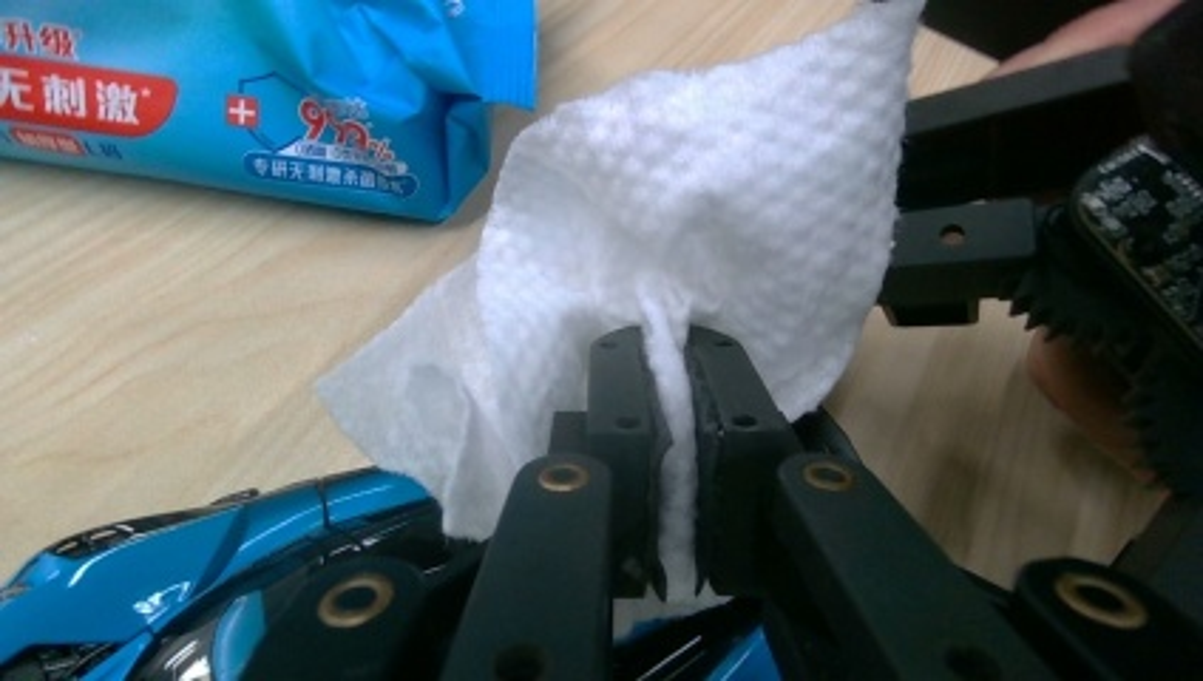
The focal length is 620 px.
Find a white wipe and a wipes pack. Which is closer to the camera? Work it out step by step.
White wipe: pixel (696, 197), depth ≈ 8.2 cm
Wipes pack: pixel (302, 100), depth ≈ 14.0 cm
Compare the depths: 8.2 < 14.0
Closer: white wipe
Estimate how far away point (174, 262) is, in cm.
14.5
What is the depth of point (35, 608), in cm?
8.8
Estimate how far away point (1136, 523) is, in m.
0.152
